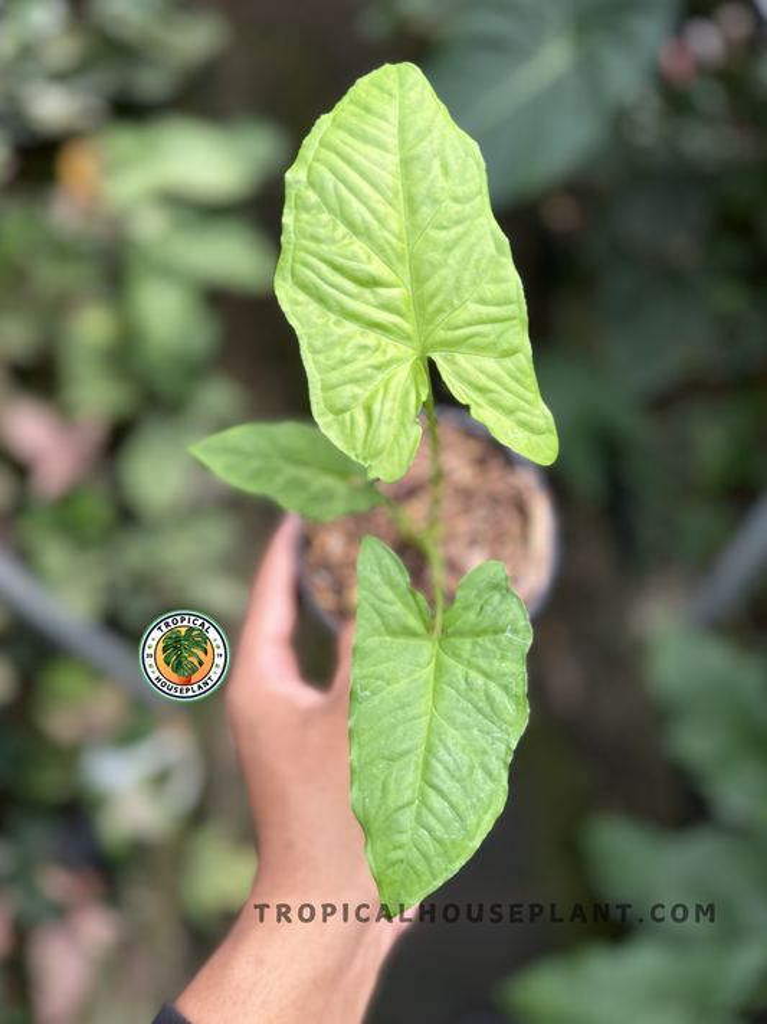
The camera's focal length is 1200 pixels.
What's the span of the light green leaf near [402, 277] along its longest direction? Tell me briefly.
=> At full length, the light green leaf near [402, 277] measures close to 0.120 m.
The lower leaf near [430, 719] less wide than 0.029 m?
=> no
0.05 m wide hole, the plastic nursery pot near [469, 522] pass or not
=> no
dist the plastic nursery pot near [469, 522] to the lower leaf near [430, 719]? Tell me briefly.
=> From the plastic nursery pot near [469, 522] to the lower leaf near [430, 719] it is 0.242 m.
